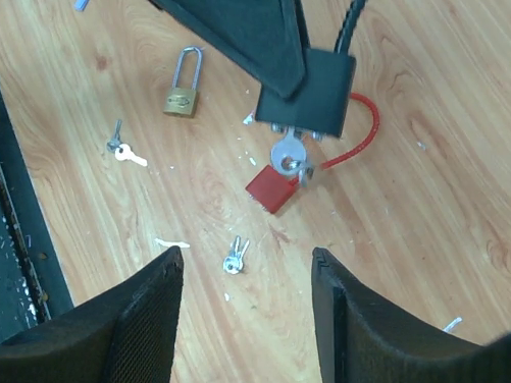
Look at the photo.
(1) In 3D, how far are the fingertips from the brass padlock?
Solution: ~0.304 meters
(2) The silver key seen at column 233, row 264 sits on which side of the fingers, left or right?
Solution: left
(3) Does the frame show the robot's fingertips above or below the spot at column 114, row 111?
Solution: below
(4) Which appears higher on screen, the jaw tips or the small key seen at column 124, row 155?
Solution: the small key seen at column 124, row 155
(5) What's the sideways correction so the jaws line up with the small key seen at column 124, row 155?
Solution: 0.134 meters to the left
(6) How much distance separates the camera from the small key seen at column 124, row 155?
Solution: ~0.432 meters
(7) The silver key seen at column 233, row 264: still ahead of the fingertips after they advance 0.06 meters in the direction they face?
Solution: yes
